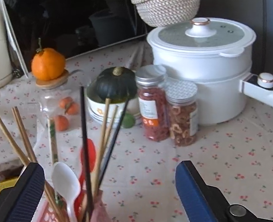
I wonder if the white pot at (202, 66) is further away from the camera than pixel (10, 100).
Nope.
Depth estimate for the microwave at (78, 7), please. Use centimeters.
57.0
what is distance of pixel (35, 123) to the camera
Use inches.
27.3
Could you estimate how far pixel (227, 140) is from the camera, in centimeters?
45.0
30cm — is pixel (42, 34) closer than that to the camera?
Nope.
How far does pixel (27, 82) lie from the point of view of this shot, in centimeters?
63.7
